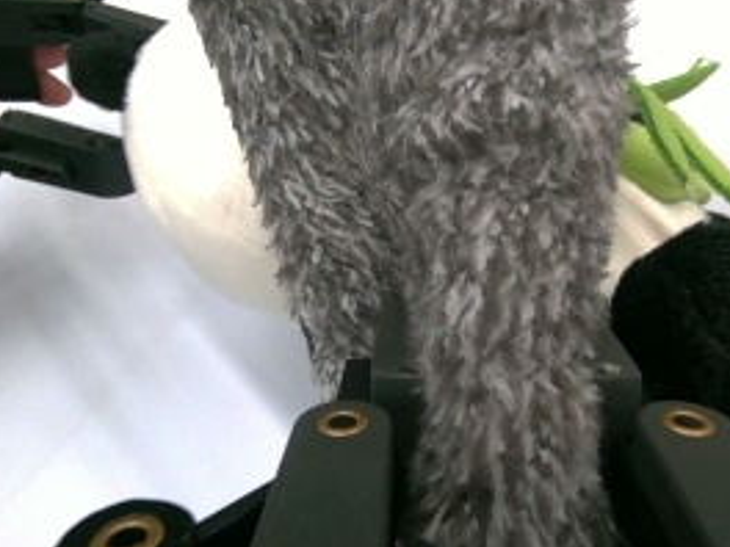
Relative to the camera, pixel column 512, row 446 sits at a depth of 6.8 centimeters.
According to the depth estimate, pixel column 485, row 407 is 7.0 centimeters from the camera.
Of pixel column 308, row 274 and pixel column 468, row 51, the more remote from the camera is pixel column 308, row 274.
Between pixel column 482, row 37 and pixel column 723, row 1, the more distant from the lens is pixel column 723, row 1.
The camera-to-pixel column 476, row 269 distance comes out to 7.1 centimeters.
